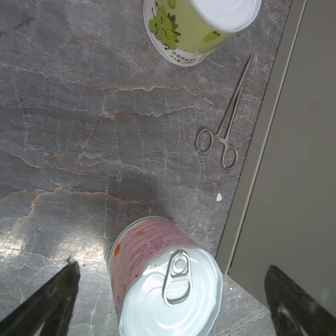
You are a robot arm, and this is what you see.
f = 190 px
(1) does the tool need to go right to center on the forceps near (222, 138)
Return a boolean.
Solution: true
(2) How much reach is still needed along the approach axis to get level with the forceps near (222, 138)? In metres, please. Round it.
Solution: Approx. 0.14m.
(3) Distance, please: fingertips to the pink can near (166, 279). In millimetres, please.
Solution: Distance is 29mm.
